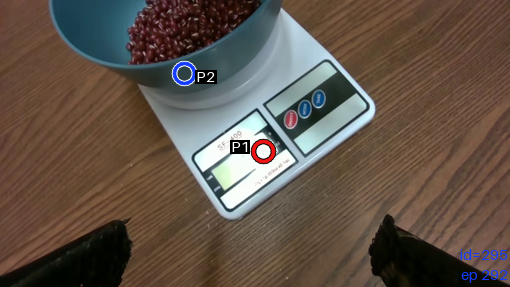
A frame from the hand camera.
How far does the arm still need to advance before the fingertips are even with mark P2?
87 mm

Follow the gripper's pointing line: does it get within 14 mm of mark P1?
No

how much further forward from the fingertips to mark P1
111 mm

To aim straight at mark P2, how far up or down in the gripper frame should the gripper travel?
Up: 43 mm

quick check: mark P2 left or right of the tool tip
Left

